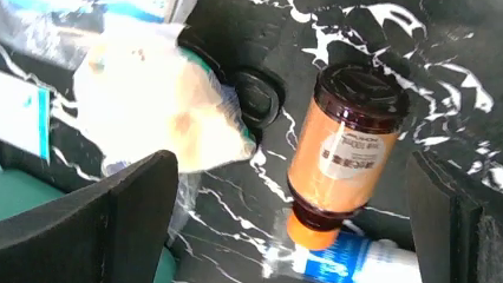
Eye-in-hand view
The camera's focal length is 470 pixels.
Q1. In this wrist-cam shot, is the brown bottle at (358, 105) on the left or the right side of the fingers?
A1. right

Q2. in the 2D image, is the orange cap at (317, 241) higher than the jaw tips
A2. no

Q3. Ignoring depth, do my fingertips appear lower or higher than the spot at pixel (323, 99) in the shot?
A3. lower

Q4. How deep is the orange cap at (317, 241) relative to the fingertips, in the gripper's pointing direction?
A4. 0.8 in

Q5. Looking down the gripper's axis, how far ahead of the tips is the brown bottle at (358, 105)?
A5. 1.7 in

